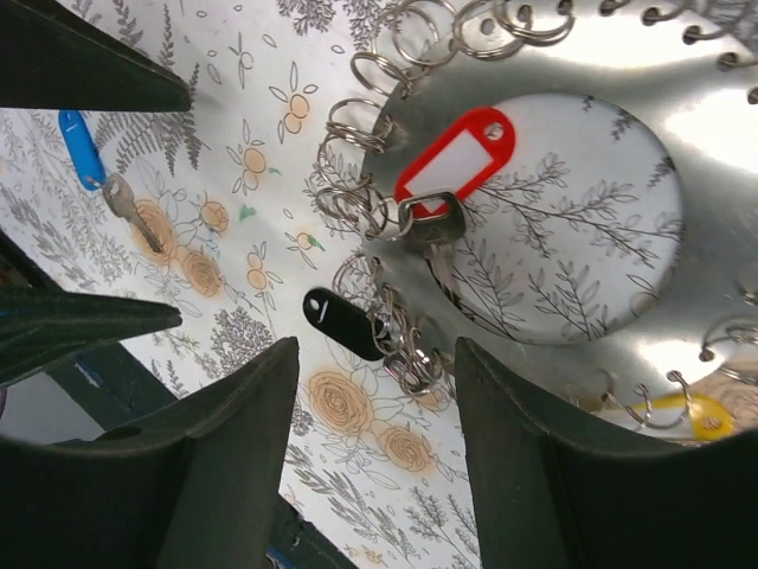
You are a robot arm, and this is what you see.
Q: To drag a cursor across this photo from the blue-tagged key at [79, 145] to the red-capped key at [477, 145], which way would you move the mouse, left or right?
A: right
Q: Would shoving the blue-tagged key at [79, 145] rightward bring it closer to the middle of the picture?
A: yes
